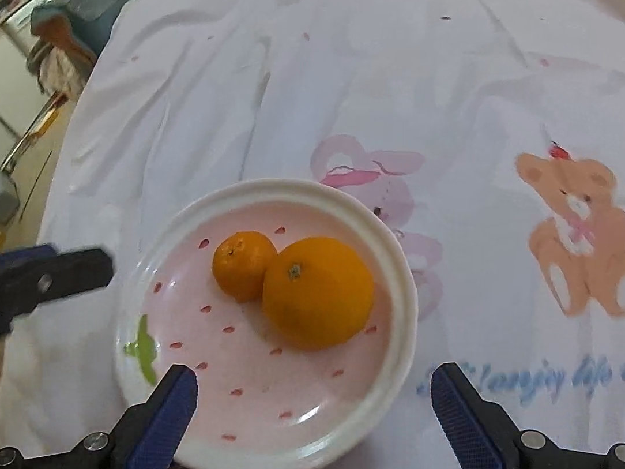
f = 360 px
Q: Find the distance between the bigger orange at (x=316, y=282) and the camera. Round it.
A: Its depth is about 18cm.
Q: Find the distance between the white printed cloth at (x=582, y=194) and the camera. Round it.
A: Its depth is about 20cm.
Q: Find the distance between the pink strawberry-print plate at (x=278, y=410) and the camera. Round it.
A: Its depth is about 20cm.
